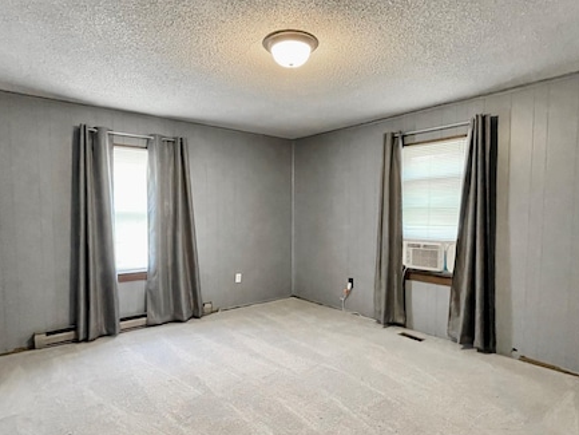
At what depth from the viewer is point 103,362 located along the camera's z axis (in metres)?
3.23

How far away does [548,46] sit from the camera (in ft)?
8.04

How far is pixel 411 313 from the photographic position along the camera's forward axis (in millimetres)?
4072

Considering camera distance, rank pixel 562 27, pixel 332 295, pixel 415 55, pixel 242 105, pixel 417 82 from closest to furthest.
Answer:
pixel 562 27, pixel 415 55, pixel 417 82, pixel 242 105, pixel 332 295

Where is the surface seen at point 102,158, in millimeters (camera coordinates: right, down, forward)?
(-1826, -568, 3832)

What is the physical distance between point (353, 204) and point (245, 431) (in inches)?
121

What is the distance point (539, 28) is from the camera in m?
2.22

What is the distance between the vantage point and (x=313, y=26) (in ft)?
7.23

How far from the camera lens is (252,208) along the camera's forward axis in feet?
17.0

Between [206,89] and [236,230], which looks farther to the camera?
[236,230]

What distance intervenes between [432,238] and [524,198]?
95 cm

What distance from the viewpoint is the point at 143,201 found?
429cm

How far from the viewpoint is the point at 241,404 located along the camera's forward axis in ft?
8.19

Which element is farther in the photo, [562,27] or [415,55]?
[415,55]

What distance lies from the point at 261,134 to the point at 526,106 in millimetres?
3130

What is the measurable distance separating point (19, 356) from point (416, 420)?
10.9ft

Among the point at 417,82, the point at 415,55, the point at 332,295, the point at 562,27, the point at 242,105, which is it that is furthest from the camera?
the point at 332,295

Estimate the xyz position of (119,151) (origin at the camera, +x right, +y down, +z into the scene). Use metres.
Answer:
(-1.80, -0.69, 4.16)

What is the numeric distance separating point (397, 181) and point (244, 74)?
2056 millimetres

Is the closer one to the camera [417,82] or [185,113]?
[417,82]

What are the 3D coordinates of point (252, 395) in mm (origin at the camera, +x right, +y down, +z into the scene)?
(-258, 1242, 2624)

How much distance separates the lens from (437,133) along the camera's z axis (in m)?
3.89

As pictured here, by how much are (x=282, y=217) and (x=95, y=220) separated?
2489mm
